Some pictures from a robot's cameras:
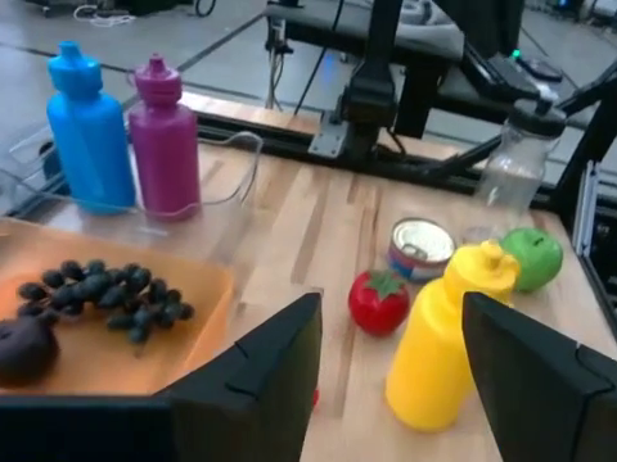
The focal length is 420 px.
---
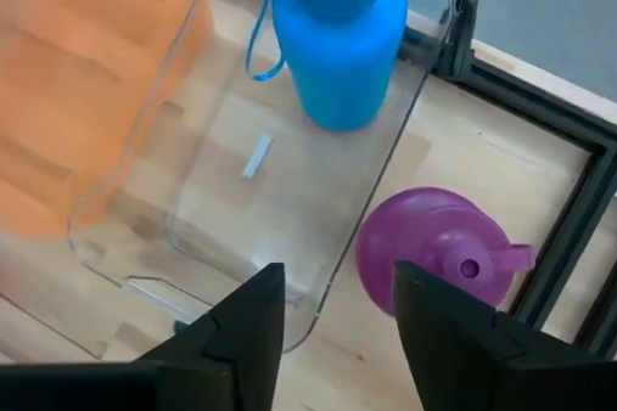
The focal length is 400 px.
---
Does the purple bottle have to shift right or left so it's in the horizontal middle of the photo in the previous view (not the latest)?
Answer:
right
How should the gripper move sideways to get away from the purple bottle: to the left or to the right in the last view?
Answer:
left
